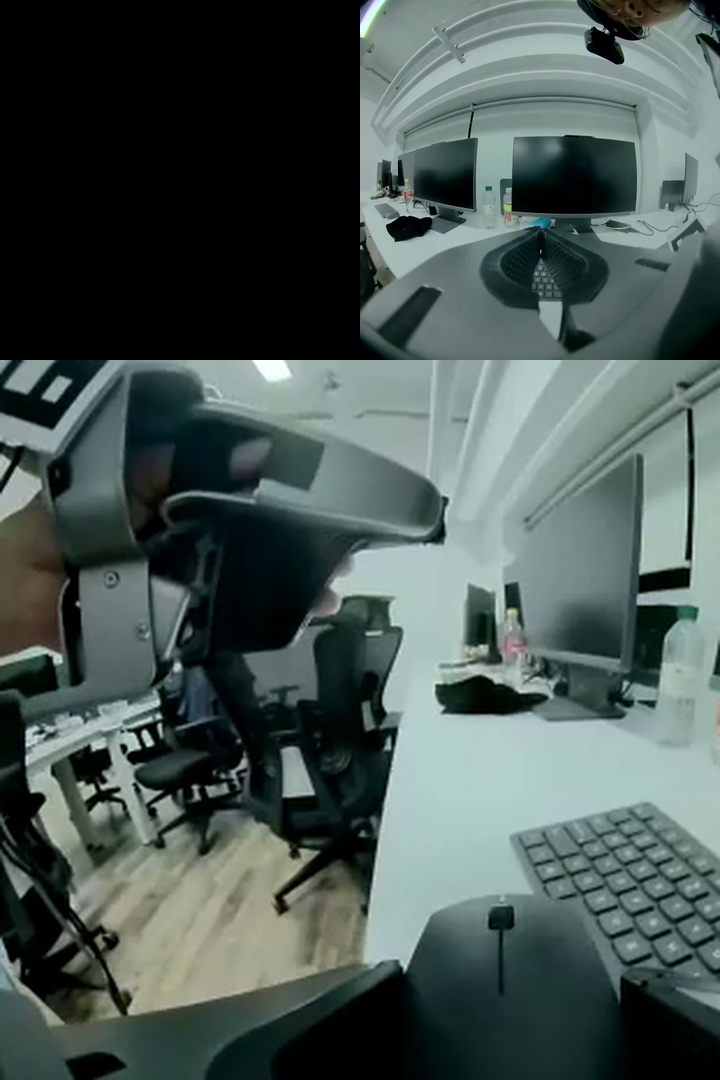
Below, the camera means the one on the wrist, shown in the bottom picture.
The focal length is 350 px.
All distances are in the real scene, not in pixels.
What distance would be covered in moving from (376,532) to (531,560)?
893 millimetres

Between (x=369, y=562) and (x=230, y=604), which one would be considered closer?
(x=230, y=604)

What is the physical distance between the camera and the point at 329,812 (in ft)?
3.685

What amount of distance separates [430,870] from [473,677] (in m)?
0.643

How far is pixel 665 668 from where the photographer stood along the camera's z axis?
381 mm

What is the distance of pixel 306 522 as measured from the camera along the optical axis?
0.140 meters

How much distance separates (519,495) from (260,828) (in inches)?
97.84

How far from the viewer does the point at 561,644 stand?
632 millimetres

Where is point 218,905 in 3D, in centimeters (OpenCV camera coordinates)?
(-64.4, 73.1, 142.1)

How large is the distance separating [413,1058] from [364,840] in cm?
145.5

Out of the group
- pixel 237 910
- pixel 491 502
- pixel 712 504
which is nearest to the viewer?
pixel 712 504

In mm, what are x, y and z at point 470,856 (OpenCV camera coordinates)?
(78, 101, 238)

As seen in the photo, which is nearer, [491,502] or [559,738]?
[559,738]

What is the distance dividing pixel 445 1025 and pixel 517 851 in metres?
0.182

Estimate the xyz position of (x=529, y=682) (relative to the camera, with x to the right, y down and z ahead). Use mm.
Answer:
(529, -138, 1053)

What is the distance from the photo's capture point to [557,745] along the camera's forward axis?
455 mm

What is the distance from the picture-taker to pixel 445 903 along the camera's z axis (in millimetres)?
197

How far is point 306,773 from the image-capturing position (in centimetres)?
111.9

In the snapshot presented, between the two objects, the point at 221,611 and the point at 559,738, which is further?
the point at 559,738

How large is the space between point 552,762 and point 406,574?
10.079ft

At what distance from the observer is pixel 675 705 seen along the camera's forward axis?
0.369 metres

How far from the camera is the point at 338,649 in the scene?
112.1cm

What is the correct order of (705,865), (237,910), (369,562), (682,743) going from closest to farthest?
(705,865) < (682,743) < (237,910) < (369,562)
